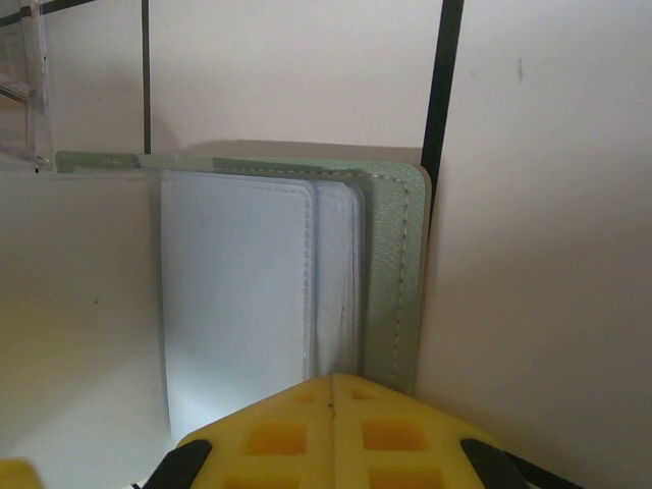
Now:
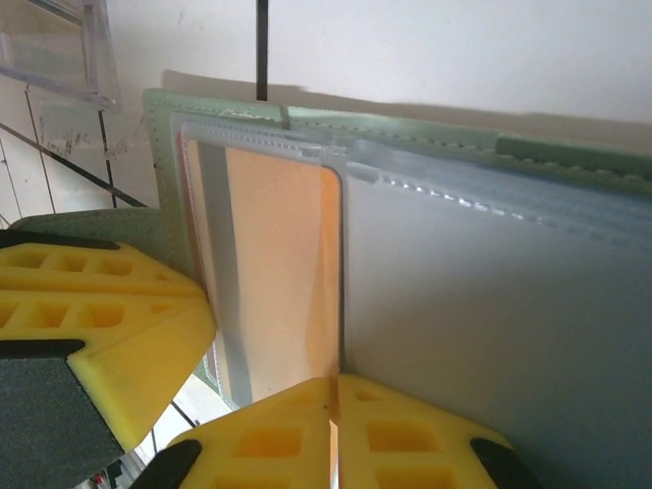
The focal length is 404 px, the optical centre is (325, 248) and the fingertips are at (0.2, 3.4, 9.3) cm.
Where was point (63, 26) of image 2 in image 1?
[11, 105]
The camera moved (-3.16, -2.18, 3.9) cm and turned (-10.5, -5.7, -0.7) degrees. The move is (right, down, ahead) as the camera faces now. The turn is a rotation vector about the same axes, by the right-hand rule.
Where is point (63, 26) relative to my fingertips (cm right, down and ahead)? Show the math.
Same point in image 1: (11, 105)
Lens distortion: small, but there's too little parallax to triangulate reliably
Depth by eye ≈ 14.7 cm
Right of the camera ≈ -9.7 cm
Down from the camera ≈ -8.2 cm
Offset = (right, down, depth) − fingertips = (-9.7, -8.2, 14.7) − (0.2, 3.4, 9.3) = (-9.9, -11.6, 5.4) cm
Would closing now pinch that exact spot? no
